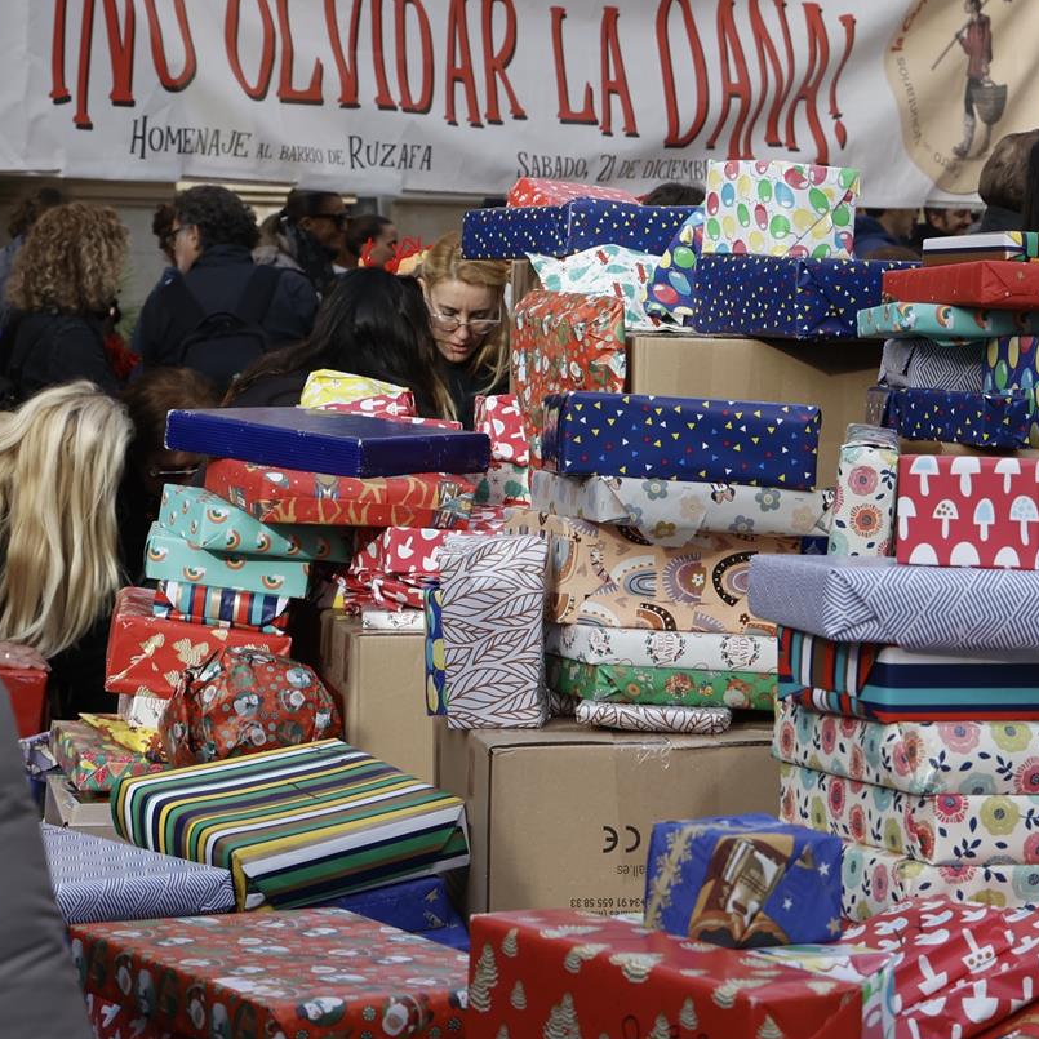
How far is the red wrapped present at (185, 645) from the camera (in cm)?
439.1
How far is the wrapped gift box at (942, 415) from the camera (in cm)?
384.0
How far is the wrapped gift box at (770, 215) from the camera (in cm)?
479.7
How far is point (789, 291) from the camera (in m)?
4.457
